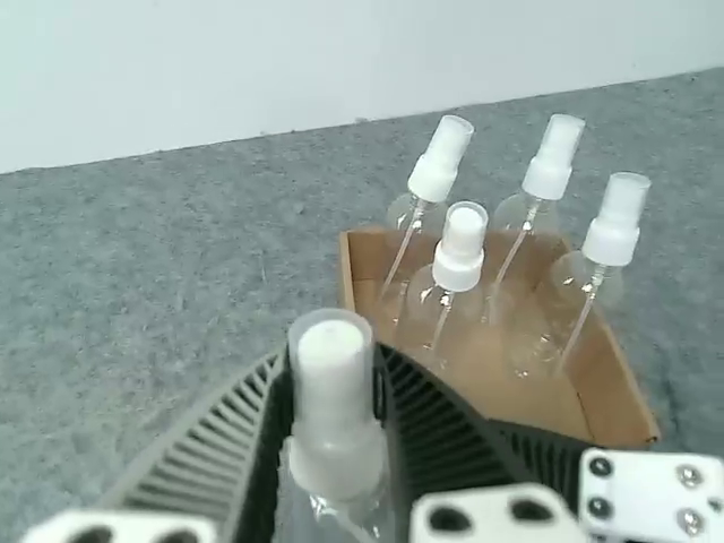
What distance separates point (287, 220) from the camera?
0.370 metres

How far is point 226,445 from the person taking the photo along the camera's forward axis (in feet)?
0.296

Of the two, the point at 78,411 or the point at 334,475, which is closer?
the point at 334,475

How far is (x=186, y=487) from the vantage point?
0.267 feet

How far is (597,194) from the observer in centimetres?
39.5

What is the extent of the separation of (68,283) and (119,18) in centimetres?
19.2

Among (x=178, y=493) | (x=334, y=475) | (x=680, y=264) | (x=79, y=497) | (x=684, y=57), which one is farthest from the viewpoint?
(x=684, y=57)

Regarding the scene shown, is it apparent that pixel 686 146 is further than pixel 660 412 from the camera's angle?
Yes

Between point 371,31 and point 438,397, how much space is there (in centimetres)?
39.3

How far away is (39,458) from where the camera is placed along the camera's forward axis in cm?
26.6

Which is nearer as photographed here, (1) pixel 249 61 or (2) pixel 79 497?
(2) pixel 79 497

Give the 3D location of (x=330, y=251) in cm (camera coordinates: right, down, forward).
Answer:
(-2.1, -1.7, 35.3)

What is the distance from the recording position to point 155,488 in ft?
0.266

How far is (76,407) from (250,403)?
0.754 ft

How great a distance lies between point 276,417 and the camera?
0.344 feet

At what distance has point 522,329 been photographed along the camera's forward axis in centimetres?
32.6

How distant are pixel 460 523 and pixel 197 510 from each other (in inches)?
1.53

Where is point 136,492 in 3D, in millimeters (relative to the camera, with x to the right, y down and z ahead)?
(-35, 34, 80)

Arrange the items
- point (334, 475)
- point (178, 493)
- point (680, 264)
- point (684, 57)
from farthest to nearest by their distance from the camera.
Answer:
point (684, 57) → point (680, 264) → point (334, 475) → point (178, 493)

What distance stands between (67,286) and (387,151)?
256 millimetres

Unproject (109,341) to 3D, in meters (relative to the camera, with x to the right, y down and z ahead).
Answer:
(-0.151, 0.039, 0.307)

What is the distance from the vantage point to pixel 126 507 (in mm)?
76

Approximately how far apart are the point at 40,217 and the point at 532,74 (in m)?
0.444
